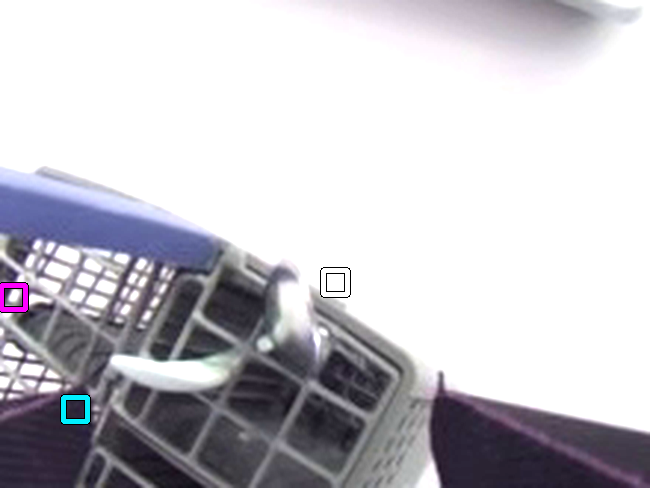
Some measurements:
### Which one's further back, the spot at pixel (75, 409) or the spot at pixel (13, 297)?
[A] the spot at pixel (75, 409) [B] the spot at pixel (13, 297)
B

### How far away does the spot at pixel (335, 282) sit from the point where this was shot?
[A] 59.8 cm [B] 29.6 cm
B

